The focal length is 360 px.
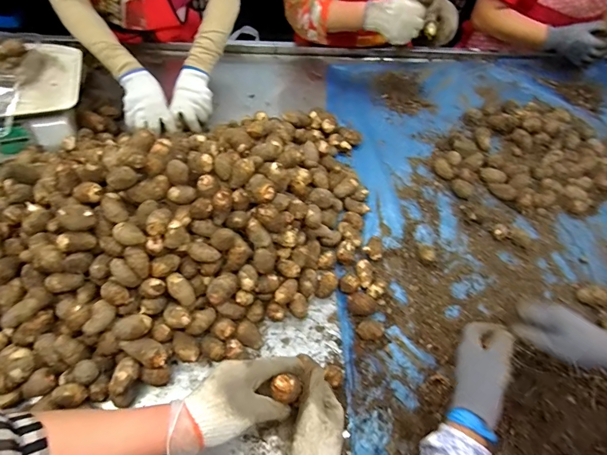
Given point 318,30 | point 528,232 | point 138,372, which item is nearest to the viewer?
point 138,372

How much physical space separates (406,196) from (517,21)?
1.942 feet

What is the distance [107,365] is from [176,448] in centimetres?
26.3

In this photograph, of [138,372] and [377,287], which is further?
[377,287]

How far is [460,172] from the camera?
0.808m

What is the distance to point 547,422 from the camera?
1.808ft

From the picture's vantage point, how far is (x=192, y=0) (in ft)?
3.045

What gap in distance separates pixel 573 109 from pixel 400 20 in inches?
21.63

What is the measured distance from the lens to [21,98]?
0.723 metres

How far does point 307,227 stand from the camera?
2.312ft

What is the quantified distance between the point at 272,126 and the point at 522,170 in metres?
0.566

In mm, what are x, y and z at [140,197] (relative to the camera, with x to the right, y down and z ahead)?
(-266, -49, 591)

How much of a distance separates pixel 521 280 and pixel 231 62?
90.1cm

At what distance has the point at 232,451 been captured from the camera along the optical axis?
544mm

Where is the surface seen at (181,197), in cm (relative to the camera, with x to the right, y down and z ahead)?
(-20.6, -5.0, 61.1)

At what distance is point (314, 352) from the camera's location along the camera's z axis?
0.627 m

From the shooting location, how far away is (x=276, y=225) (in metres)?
0.636

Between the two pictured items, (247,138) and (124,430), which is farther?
(247,138)

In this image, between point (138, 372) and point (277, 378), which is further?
point (138, 372)

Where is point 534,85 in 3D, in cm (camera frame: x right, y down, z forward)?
(63.6, -39.3, 99.6)

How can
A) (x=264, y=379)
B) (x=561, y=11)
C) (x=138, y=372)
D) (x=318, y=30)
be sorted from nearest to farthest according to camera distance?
(x=264, y=379) < (x=138, y=372) < (x=318, y=30) < (x=561, y=11)

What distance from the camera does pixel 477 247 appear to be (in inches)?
29.49

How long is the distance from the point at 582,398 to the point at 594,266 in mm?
295
